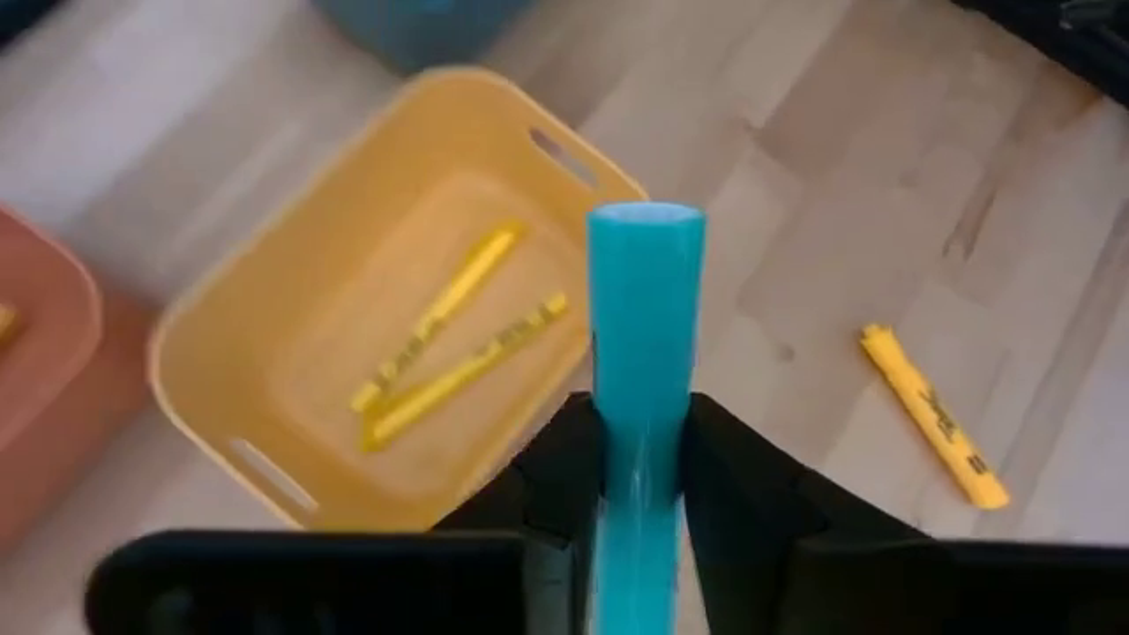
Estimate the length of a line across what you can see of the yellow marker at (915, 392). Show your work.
Actual size ≈ 12.5 cm
Opposite edges: (869, 327), (997, 507)
Apparent size = √((997 - 869)² + (507 - 327)²) = 221 px
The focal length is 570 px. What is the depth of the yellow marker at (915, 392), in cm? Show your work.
Depth = focal length · actual size / apparent size = 570 · 12.5 / 221 = 32.2 cm
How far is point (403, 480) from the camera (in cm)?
29.9
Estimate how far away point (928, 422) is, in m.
0.334
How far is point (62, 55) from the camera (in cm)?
33.1
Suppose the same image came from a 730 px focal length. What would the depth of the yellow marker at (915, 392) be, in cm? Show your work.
Depth = focal length · actual size / apparent size = 730 · 12.5 / 221 = 41.3 cm
